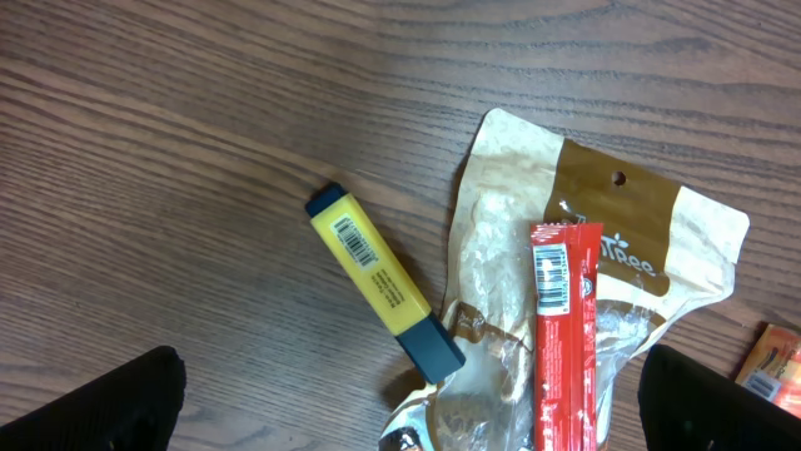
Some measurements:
Does the snack pouch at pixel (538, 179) fall inside the left half of the frame?
Options: no | yes

no

Turned upside down by a half turn, would the image show the barcode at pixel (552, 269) in its right half?
Options: no | yes

no

